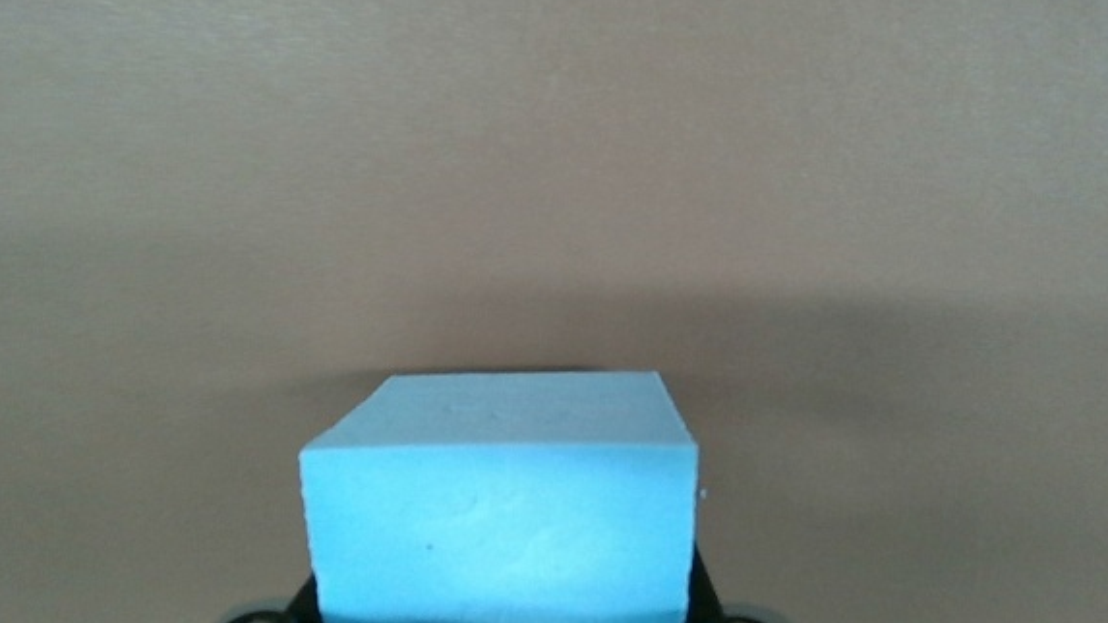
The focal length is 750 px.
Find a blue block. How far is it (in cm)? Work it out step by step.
Position in the image: (501, 517)
Opposite edges: (312, 562), (689, 562)
Size in the image = 689 - 312 = 377 px
True size ≈ 6.0 cm
Depth = focal length × true size / size in the image = 750 × 6.0 / 377 = 11.9 cm
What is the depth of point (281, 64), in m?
0.17
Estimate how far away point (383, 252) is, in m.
0.18
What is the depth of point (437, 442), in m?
0.12
